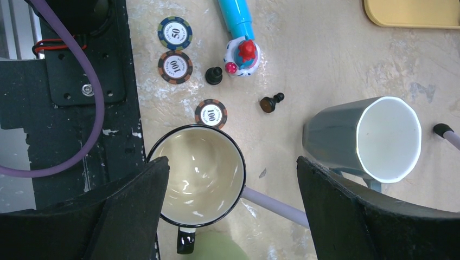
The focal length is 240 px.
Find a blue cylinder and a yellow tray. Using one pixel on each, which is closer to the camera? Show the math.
Blue cylinder: pixel (235, 24), depth ≈ 27.2 cm
Yellow tray: pixel (414, 13), depth ≈ 37.4 cm
Compare the depths: 27.2 < 37.4
Answer: blue cylinder
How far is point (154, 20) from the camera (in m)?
0.272
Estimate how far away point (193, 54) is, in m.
0.285
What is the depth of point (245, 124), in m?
0.303
